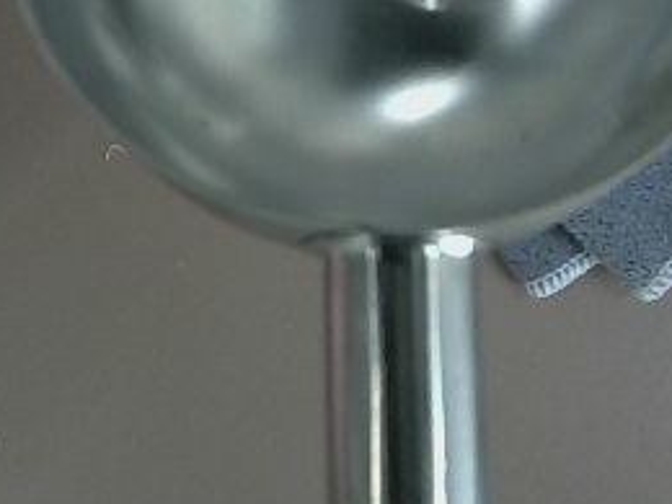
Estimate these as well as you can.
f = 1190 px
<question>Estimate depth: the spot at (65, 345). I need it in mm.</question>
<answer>326 millimetres.</answer>
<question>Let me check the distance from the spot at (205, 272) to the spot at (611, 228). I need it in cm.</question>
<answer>10.8 centimetres.</answer>
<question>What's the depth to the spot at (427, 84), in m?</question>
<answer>0.129 metres.</answer>
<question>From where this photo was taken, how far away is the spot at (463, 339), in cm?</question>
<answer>11.4 centimetres.</answer>
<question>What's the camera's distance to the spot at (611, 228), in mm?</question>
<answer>318 millimetres.</answer>
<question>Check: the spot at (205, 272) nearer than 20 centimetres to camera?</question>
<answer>No.</answer>
